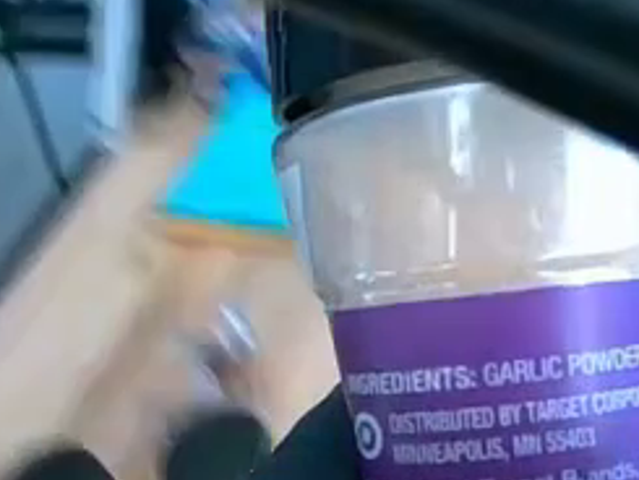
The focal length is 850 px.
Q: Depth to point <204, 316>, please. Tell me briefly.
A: That's 46.0 centimeters.
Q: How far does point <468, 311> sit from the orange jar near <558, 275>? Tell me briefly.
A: I'd need a view that shows the orange jar, and this one doesn't.
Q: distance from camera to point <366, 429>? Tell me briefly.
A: About 7.8 centimeters.
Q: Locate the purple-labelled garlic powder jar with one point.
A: <502, 429>
